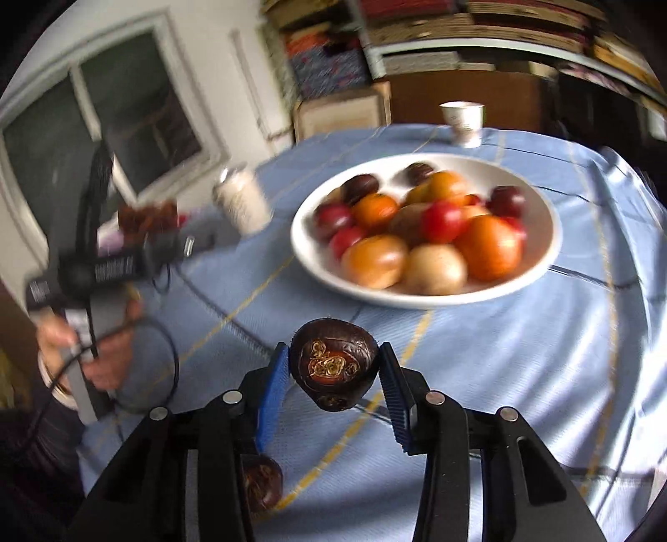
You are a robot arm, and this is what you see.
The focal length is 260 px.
the depth at the surface at (150, 159) (centimeters)?
Answer: Approximately 99.2cm.
the depth at the surface at (249, 465) (centimeters)?
Answer: Approximately 11.0cm.
the depth at the surface at (200, 123) (centimeters)?
Answer: Approximately 109.9cm.
